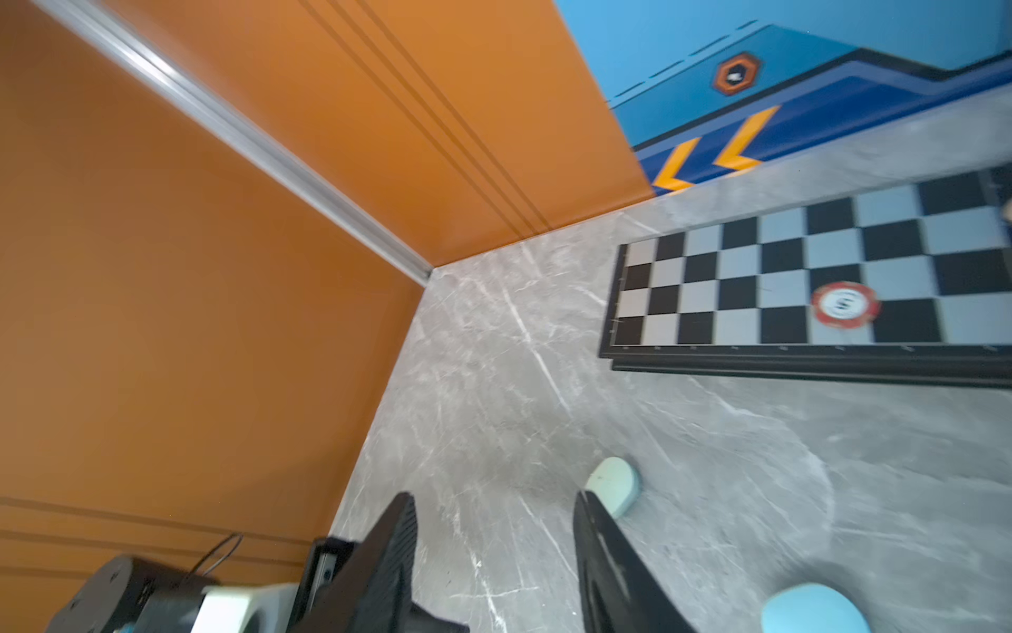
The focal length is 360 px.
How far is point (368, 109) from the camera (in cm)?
59.1
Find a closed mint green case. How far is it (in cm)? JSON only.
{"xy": [613, 486], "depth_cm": 35.9}
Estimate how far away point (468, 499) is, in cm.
50.5
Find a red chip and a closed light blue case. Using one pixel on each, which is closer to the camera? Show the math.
Red chip: at (846, 304), depth ≈ 29.2 cm
Closed light blue case: at (813, 608), depth ≈ 23.8 cm
Comparison: 23.8 < 29.2
Closer to the camera: closed light blue case
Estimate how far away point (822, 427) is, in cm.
29.6
